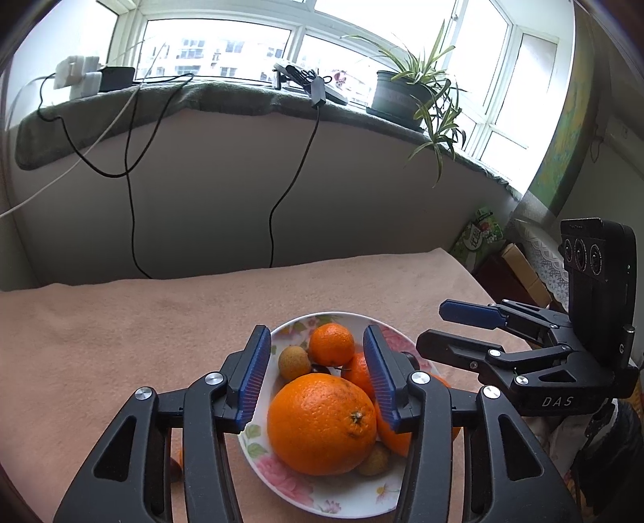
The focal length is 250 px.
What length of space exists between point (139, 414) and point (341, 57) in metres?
1.322

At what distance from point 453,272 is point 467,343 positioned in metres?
0.330

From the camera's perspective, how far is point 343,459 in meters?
0.110

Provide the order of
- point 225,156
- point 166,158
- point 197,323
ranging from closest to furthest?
1. point 197,323
2. point 166,158
3. point 225,156

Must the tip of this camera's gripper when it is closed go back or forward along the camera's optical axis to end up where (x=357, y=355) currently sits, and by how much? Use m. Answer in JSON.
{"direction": "forward", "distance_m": 0.063}

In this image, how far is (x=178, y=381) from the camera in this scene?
0.527 feet

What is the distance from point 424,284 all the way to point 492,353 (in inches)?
10.26

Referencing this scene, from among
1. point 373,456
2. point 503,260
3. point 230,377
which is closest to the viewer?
point 230,377

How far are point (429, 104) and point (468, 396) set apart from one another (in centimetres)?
44.6

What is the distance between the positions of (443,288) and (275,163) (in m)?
0.324

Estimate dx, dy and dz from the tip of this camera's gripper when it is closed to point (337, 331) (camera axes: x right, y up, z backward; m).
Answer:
(0.016, -0.015, -0.056)

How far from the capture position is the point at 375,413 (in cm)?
14.3

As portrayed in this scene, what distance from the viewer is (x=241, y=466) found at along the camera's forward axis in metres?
0.128

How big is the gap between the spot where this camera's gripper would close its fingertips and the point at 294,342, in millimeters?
75

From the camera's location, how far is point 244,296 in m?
0.249

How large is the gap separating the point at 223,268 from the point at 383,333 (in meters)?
0.307

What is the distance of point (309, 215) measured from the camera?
43.1cm

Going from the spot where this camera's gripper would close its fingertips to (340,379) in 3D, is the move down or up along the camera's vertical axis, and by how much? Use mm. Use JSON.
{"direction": "down", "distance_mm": 38}

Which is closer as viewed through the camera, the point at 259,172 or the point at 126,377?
the point at 126,377

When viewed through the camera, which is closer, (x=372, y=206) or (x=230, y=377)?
(x=230, y=377)

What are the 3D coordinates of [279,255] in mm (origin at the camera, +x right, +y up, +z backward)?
(-70, 23, -463)

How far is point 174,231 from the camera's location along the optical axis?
329 mm

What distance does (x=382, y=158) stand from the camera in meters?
0.420

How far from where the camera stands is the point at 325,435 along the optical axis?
4.42 inches

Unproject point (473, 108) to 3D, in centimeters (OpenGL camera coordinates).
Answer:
(116.3, 118.3, -127.6)

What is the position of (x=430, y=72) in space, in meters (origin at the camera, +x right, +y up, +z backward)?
(0.255, 0.439, -0.381)

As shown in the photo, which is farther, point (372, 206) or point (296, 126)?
point (372, 206)
